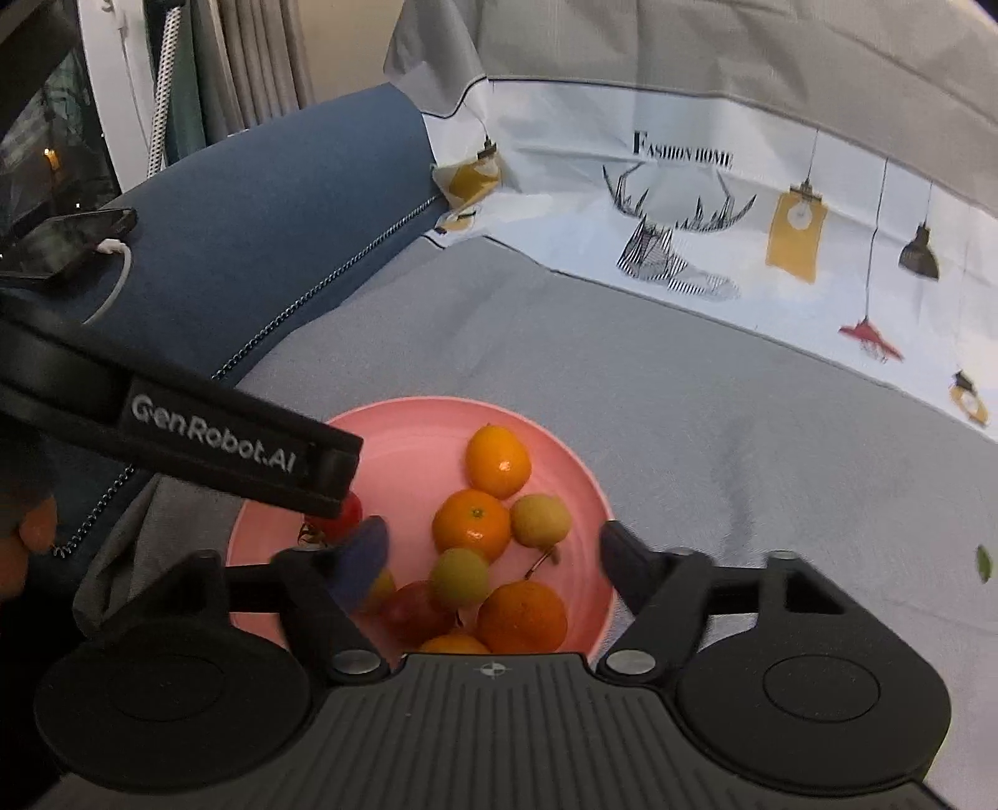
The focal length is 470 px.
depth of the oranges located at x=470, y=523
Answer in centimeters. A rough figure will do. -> 21 cm
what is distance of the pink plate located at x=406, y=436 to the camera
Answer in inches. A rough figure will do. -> 11 in
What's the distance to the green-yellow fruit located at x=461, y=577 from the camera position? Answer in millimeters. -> 188 mm
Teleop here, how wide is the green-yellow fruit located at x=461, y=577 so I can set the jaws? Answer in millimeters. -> 26 mm
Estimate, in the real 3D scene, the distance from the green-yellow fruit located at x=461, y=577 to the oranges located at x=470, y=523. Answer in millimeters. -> 32 mm
